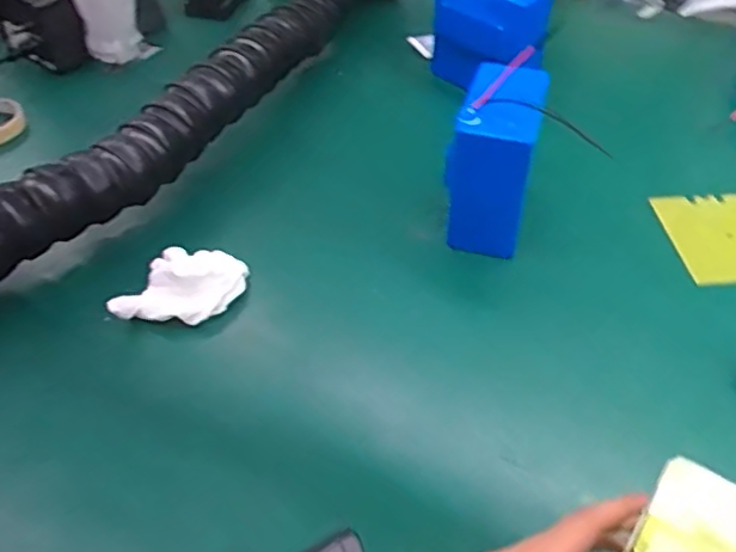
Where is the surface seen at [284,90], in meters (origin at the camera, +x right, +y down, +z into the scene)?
(-0.103, -0.232, 0.890)

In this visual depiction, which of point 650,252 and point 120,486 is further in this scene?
point 650,252

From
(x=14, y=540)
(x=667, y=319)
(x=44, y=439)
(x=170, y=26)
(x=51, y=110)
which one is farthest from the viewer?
(x=170, y=26)

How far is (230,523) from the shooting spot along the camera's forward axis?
1.801 ft

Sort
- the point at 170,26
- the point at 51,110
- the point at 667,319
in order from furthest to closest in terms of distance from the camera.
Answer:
the point at 170,26 > the point at 51,110 > the point at 667,319

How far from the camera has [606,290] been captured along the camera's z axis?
0.691 metres

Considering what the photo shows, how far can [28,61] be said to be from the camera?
0.956 meters

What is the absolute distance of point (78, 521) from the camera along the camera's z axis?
0.537 metres

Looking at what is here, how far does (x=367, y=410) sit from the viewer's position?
619 millimetres

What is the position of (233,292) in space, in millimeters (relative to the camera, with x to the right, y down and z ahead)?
(-127, 15, 680)

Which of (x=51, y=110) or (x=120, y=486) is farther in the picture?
(x=51, y=110)

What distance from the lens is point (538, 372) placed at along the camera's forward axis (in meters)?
0.644

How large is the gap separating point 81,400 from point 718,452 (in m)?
0.536

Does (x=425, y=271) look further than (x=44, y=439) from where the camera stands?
Yes

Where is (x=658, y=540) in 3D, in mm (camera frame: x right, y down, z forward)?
(150, 136, 358)

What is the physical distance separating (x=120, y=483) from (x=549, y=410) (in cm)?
36.1

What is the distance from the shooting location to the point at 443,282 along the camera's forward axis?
716 millimetres

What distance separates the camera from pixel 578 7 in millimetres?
1179

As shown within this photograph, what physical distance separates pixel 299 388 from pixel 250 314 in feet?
0.326

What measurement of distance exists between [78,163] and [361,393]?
0.361 meters

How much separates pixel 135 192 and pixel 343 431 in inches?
13.03

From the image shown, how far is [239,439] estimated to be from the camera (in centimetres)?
59.8

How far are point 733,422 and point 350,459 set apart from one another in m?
0.330
